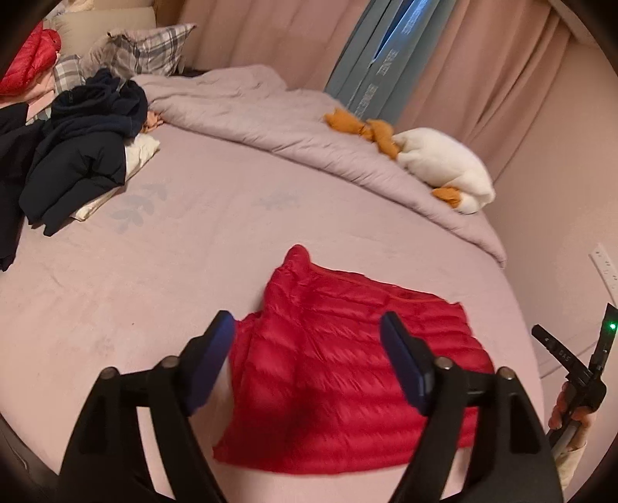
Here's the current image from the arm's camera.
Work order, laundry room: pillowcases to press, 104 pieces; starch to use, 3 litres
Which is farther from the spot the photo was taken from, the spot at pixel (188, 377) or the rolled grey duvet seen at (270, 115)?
rolled grey duvet seen at (270, 115)

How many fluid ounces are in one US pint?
16 fluid ounces

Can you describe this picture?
A red padded garment lies on a pale pink bed in front of black gripper jaws, with dark clothes, cushions, a duvet and a plush toy further back.

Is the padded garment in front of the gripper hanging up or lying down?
It is lying down on the bed.

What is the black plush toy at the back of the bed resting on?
The toy is white, and it rests on the duvet.

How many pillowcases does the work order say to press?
104 pieces

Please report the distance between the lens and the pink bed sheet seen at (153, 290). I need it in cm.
26.9

